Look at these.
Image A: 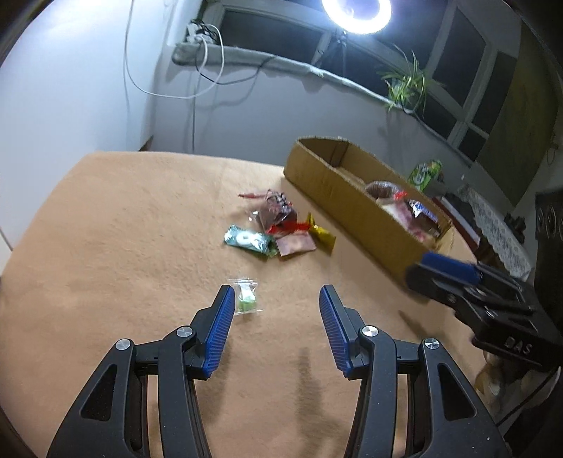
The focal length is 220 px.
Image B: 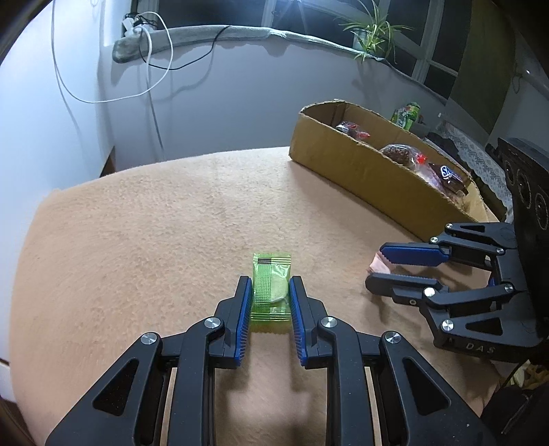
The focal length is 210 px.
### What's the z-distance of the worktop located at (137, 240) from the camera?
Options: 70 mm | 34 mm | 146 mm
146 mm

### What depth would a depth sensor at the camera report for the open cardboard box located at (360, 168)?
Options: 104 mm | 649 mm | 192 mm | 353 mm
192 mm

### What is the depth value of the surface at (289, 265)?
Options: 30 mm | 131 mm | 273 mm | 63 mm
131 mm

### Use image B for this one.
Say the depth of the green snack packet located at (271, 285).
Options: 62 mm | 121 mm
121 mm

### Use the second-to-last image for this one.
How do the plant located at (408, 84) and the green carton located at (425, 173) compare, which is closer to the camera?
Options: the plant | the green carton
the plant

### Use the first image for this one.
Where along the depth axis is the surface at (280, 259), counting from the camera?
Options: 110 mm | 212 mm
212 mm

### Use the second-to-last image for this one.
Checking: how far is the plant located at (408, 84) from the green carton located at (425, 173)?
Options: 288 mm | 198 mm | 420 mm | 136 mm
420 mm

